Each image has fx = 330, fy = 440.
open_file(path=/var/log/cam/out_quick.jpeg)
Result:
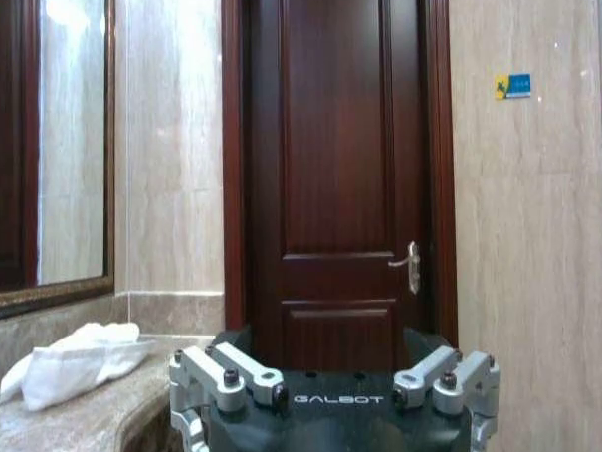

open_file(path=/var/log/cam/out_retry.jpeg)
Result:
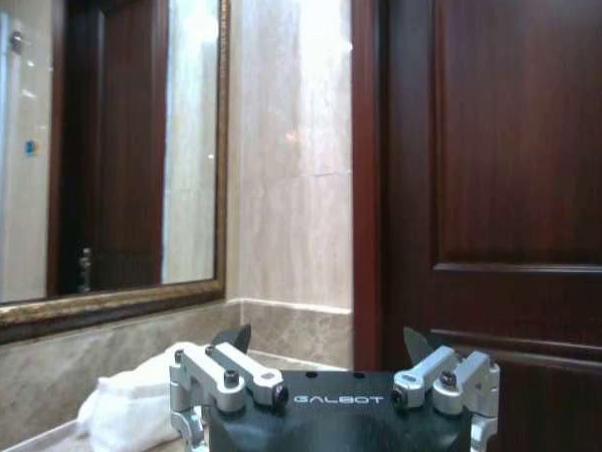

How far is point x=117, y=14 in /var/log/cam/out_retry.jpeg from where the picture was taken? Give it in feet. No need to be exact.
Approx. 5 ft.

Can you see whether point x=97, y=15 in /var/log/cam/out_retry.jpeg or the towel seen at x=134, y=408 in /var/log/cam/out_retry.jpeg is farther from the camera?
Point x=97, y=15 in /var/log/cam/out_retry.jpeg.

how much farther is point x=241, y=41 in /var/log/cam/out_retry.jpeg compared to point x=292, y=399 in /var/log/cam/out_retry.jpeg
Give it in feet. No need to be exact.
Approx. 3 ft.

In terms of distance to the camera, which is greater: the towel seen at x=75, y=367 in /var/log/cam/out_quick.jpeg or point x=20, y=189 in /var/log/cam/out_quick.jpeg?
Point x=20, y=189 in /var/log/cam/out_quick.jpeg.

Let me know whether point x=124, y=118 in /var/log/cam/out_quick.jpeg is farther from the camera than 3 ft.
Yes.

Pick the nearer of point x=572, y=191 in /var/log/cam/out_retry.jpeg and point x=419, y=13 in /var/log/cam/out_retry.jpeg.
Point x=572, y=191 in /var/log/cam/out_retry.jpeg.

